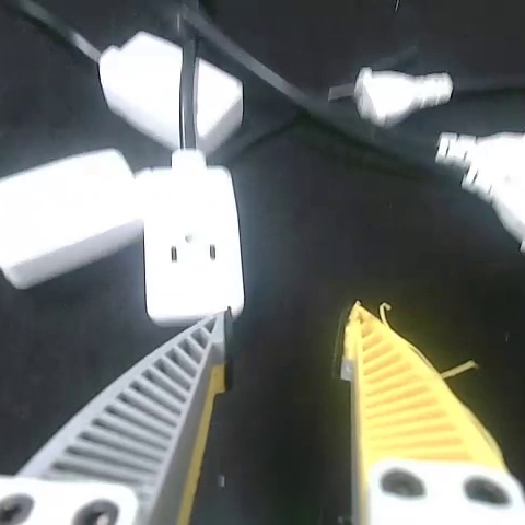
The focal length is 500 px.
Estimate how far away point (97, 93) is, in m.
0.20
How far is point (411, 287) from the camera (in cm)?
17.9
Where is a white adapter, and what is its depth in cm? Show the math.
Pixel: (50, 218)
Opposite edges: (42, 167), (82, 265)
Span in the image = √((82 − 42)² + (265 − 167)²) = 106 px
Physical span ≈ 3.5 cm
Depth = focal length × physical span / span in the image = 500 × 3.5 / 106 = 16.5 cm
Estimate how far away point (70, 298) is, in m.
0.17
